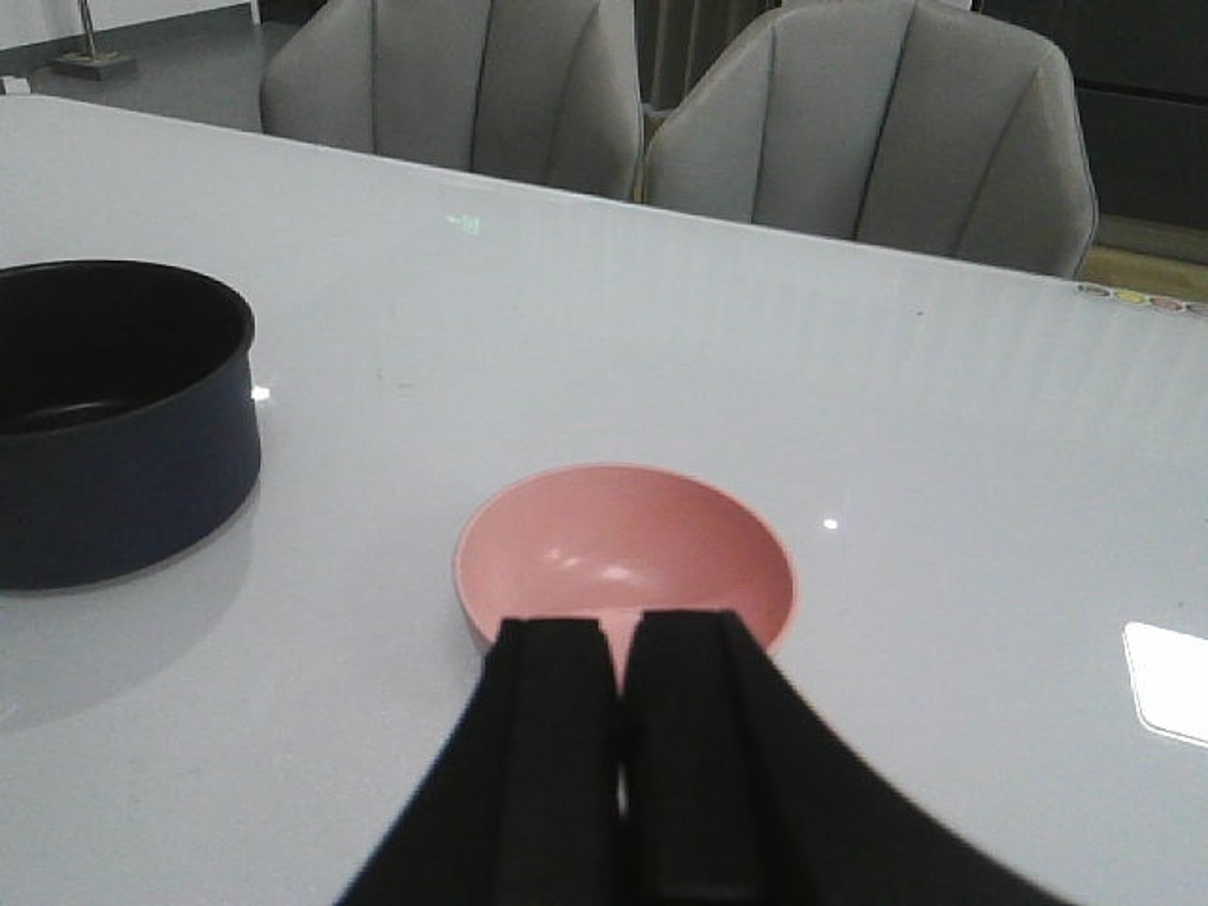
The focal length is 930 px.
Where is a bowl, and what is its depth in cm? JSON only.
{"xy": [610, 542], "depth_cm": 42.5}
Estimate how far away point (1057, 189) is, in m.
0.937
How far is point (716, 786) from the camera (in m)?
0.087
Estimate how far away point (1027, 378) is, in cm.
64.9
